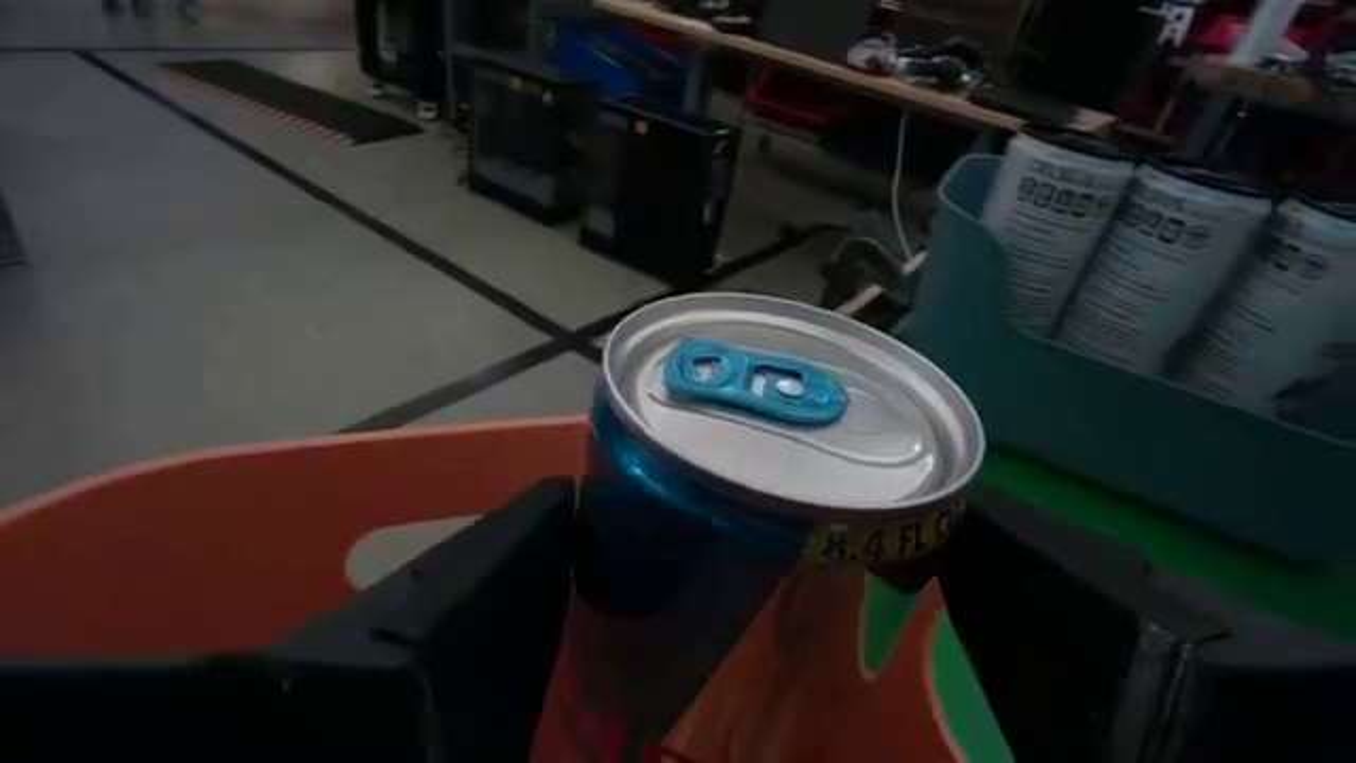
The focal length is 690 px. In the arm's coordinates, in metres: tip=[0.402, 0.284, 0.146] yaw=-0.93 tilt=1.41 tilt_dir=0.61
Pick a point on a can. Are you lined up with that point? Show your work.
Can: at (768, 458)
Going straight down, the gripper lands at: (746, 507)
Gap right in the image ≈ -0.003 m
Gap up in the image ≈ -0.016 m (measured parallel to the ground, though from here the point appears above the landing spot)
Image right, in the arm's axes = (cos(yaw), sin(yaw)) = (cos(-0.93), sin(-0.93)) = (0.598, -0.802)
Image up, in the arm's axes = (-sin(yaw), cos(yaw)) = (0.802, 0.598)
Move = gap right × image right + gap up × image up = -0.003 × (0.598, -0.802) + (-0.016) × (0.802, 0.598) = (-0.015, -0.007) m
Goal = tip + move = (0.402, 0.284) + (-0.015, -0.007) = (0.387, 0.277) m
Length of the move = √((-0.015)² + (-0.007)²) = 0.017 m
Lined up (within 0.02 m)? 0.017 < 0.02, so yes
